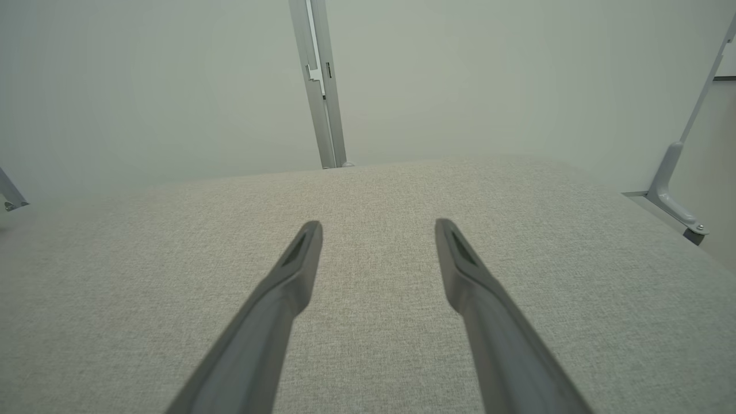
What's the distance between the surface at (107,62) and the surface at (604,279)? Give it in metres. roughly 1.023m
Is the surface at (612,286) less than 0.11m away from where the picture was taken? nope
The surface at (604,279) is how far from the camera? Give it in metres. roughly 0.243m
